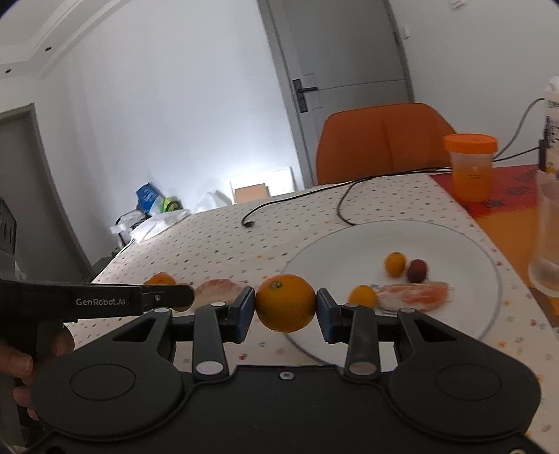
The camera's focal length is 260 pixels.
**Question:** Range to pixel x=264, y=101, in centimetres?
**Answer:** 163.1 centimeters

**Question:** How long would a straight line from pixel x=259, y=234 to the white plate at x=349, y=244 be, in centimetres?
**Answer:** 19.6 centimeters

**Question:** which one closer to camera, the peeled citrus segment at x=412, y=295 or the orange at x=285, y=307?
**Answer:** The orange

**Question:** How far away does pixel x=311, y=229 sit from the point where this was shot, in centimetres?
**Answer:** 41.9 centimeters

